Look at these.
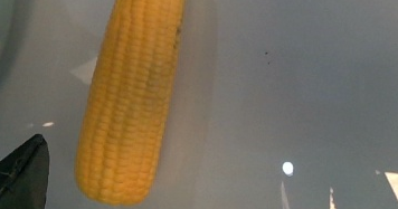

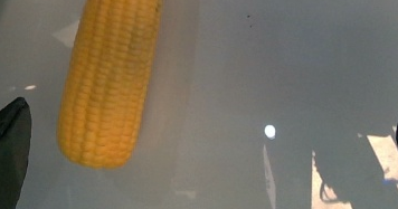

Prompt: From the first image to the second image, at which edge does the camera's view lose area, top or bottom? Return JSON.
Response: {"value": "top"}

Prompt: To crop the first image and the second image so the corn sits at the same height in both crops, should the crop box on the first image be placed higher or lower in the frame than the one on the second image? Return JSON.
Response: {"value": "lower"}

